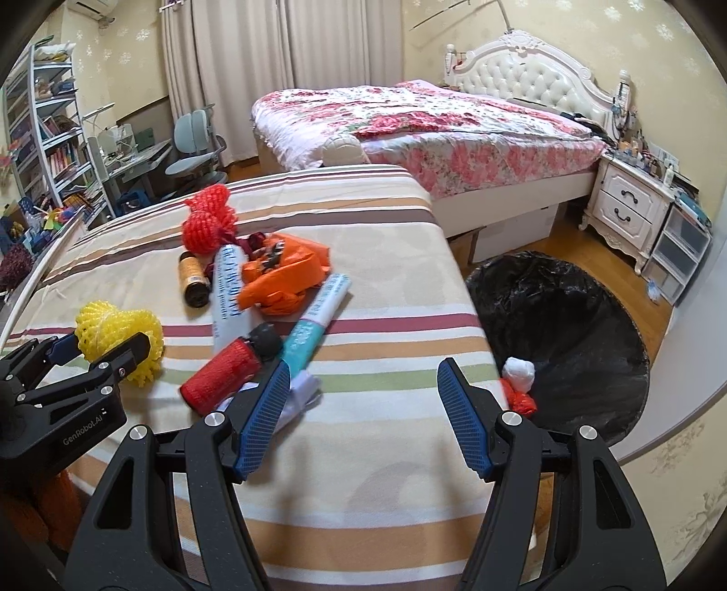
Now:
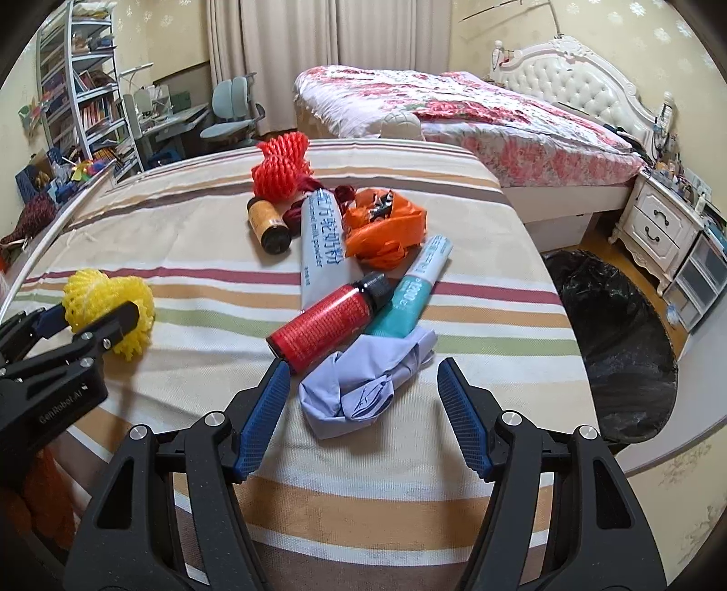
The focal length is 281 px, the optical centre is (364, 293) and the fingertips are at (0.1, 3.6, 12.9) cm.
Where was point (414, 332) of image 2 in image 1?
[298, 376]
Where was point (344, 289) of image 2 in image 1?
[235, 343]
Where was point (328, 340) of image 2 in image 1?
[224, 388]
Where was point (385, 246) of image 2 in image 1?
[269, 298]
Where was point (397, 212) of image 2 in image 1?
[287, 260]
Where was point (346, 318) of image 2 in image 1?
[235, 368]
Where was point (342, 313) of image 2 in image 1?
[232, 364]
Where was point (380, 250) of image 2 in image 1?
[267, 301]
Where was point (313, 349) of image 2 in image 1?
[212, 396]
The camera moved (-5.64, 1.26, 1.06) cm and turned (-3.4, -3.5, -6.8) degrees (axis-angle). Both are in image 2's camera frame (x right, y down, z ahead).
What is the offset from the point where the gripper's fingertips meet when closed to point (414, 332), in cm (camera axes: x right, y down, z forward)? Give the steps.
In image 1: (298, 376)
Lens distortion: small
With the camera's turn undone = (298, 376) rotated by (3.4, 3.5, 6.8) degrees = (309, 350)
Parallax in x = 309 - 414 = -105 px
Pixels from centre = 309 - 364 = -55 px
Depth = (focal length × move right - pixels from centre × move ahead) / parallax = (281 × (-5.64) - (-55) × 1.06) / (-105) = (-1584.84 - (-58.3)) / (-105) = -1526.54 / (-105) = 14.5 cm
Right of the camera = (x - centre x) × depth / focal length = (414 - 364) × 14.5 / 281 = 2.6 cm
Down from the camera = (y - centre y) × depth / focal length = (332 - 293) × 14.5 / 281 = 2.0 cm
From the fingertips = (right, down, depth) - fingertips = (2.6, 2.0, 14.5) - (0.1, 3.6, 12.9) = (2.5, -1.6, 1.6) cm
If I closed now, would that point be between the fingertips? no
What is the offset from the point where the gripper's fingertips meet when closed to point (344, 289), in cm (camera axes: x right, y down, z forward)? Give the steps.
In image 1: (235, 343)
Lens distortion: too large to triangulate
Depth by eye ≈ 14.1 cm
Right of the camera = (x - centre x) × depth / focal length = (344 - 364) × 14.1 / 281 = -1.0 cm
Down from the camera = (y - centre y) × depth / focal length = (289 - 293) × 14.1 / 281 = -0.2 cm
From the fingertips = (right, down, depth) - fingertips = (-1.0, -0.2, 14.1) - (0.1, 3.6, 12.9) = (-1.1, -3.8, 1.2) cm
If I closed now, would that point be between the fingertips? no
